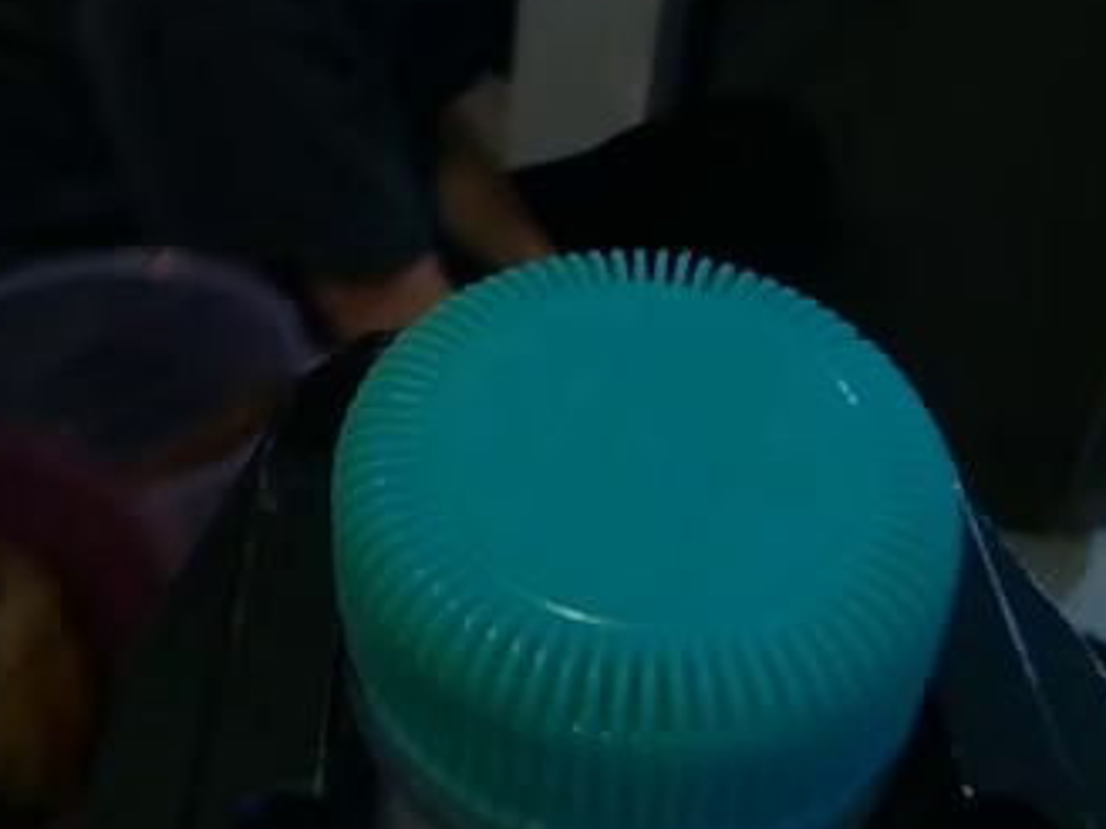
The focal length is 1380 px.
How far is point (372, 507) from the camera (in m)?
0.07
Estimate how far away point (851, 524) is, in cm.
6.4
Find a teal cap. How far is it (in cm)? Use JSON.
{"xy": [652, 513], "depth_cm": 6.4}
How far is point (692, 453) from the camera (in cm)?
6.6
